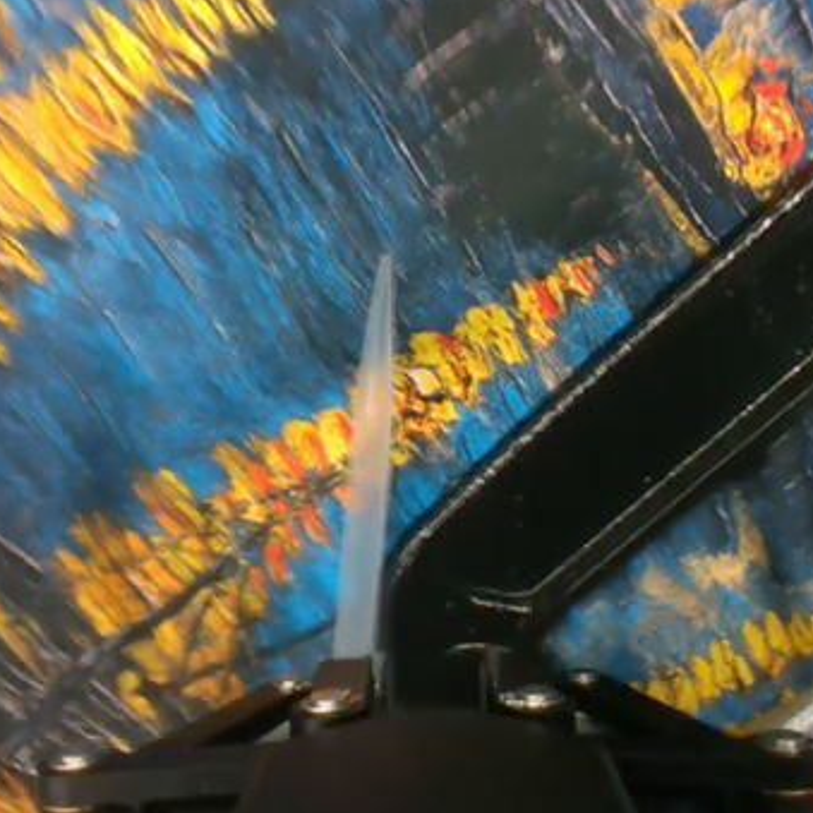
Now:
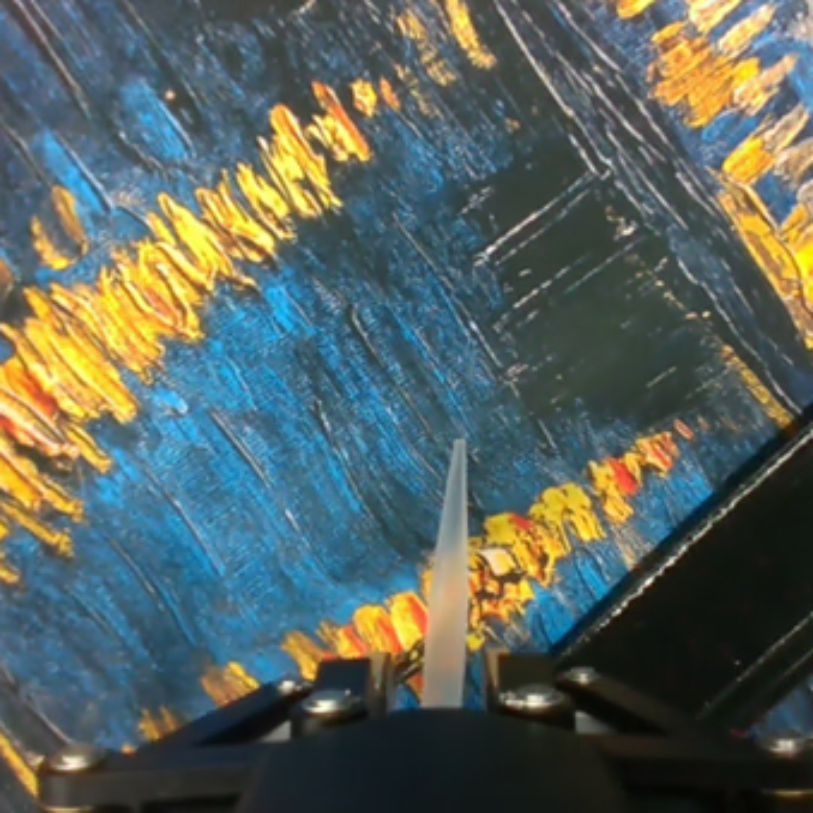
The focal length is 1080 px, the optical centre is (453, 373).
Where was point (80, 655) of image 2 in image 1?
[16, 462]
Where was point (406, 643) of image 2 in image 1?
[332, 457]
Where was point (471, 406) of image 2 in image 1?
[398, 225]
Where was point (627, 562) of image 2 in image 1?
[547, 384]
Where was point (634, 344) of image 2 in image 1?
[558, 168]
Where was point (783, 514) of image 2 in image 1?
[696, 339]
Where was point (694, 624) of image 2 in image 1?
[609, 444]
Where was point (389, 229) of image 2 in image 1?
[321, 46]
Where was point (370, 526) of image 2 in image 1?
[298, 339]
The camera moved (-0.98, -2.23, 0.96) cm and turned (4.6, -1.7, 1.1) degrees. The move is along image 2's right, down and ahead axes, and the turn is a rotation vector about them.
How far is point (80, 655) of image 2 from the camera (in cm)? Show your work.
Same point in image 1: (16, 462)
Lens distortion: small
With the camera's turn undone = (16, 462) rotated by (-4.6, 1.7, -1.1) degrees = (51, 557)
Shift in y = 557 - 655 = -98 px
Pixels from centre = 557 - 373 = 184 px
Depth = (focal length * move down - pixels from centre * move ahead) / shift = (1080 * (-2.23) - 184 * 0.96) / (-98) = (-2408.4 - 176.64) / (-98) = -2585.04 / (-98) = 26.4 cm
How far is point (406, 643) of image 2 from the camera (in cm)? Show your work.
Same point in image 1: (332, 457)
Lens distortion: small
With the camera's turn undone = (332, 457) rotated by (-4.6, 1.7, -1.1) degrees = (366, 547)
Shift in y = 547 - 643 = -96 px
Pixels from centre = 547 - 373 = 174 px
Depth = (focal length * move down - pixels from centre * move ahead) / shift = (1080 * (-2.23) - 174 * 0.96) / (-96) = (-2408.4 - 167.04) / (-96) = -2575.44 / (-96) = 26.8 cm
